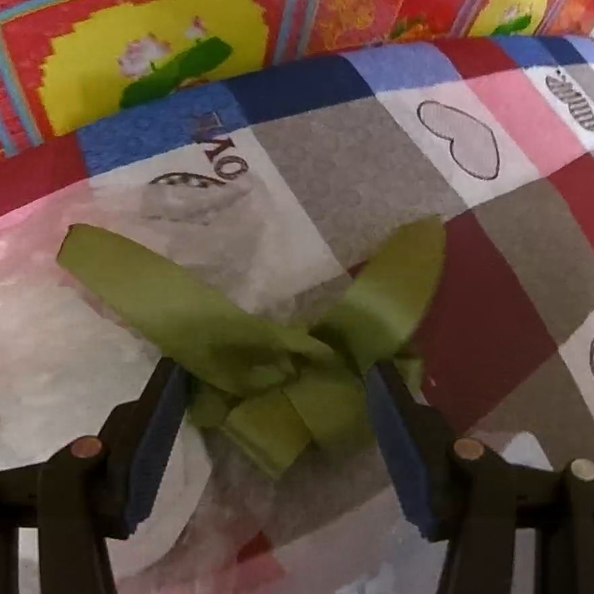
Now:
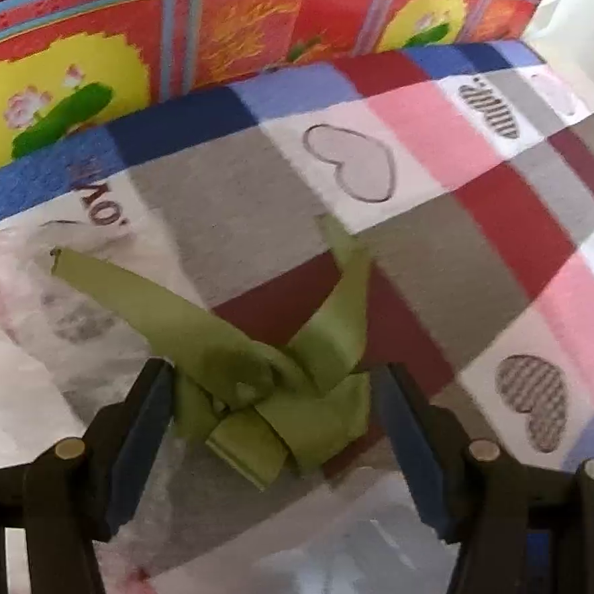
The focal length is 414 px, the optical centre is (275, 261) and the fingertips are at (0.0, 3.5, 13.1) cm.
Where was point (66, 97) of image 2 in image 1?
[186, 49]
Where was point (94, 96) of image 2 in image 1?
[212, 51]
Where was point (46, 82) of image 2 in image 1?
[167, 31]
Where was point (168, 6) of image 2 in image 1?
out of view
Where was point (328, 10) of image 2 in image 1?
out of view
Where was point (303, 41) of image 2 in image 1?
[407, 19]
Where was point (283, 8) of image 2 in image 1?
out of view
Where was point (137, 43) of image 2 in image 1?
[262, 3]
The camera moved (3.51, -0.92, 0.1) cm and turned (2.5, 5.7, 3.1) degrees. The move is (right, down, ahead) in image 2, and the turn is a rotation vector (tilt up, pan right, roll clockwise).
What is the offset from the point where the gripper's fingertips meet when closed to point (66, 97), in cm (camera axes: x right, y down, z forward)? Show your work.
Match in image 1: (186, 49)
Lens distortion: too large to triangulate
Estimated depth ≈ 16.4 cm
Right of the camera ≈ -9.7 cm
Down from the camera ≈ -7.6 cm
Offset = (right, down, depth) - fingertips = (-9.7, -7.6, 16.4) - (0.0, 3.5, 13.1) = (-9.7, -11.1, 3.3) cm
Between the fingers? no
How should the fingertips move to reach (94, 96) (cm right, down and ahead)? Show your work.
Match in image 1: (212, 51)
Lens distortion: too large to triangulate
Estimated depth ≈ 17.4 cm
Right of the camera ≈ -8.6 cm
Down from the camera ≈ -7.9 cm
Offset = (right, down, depth) - fingertips = (-8.6, -7.9, 17.4) - (0.0, 3.5, 13.1) = (-8.6, -11.4, 4.3) cm
Between the fingers? no
